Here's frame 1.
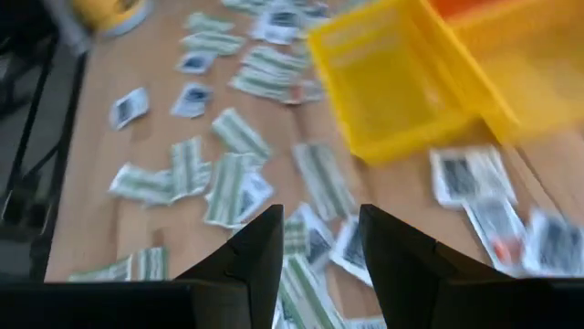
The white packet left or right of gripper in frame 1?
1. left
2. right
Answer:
1
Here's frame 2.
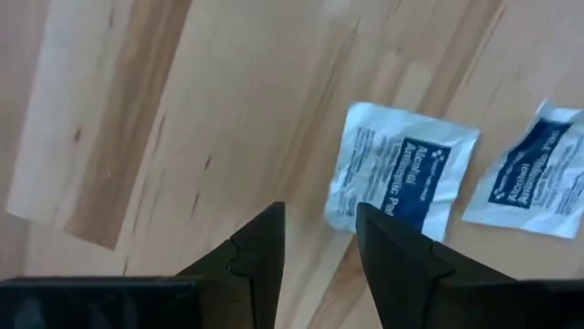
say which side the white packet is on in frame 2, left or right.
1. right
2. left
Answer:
1
